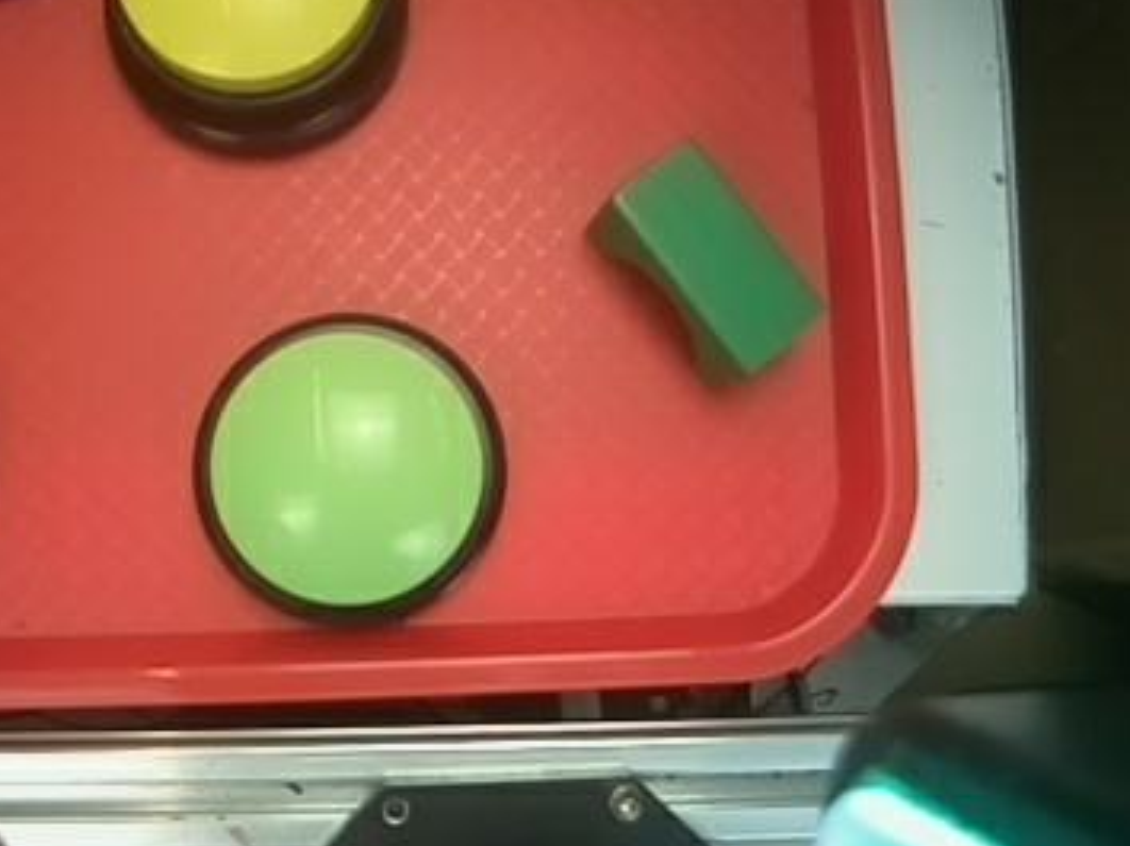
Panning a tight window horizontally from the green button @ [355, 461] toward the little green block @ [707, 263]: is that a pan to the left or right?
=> right
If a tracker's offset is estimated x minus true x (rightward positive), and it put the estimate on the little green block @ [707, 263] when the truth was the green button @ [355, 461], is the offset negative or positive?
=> positive
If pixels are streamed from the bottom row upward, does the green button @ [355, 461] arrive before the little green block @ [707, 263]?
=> yes
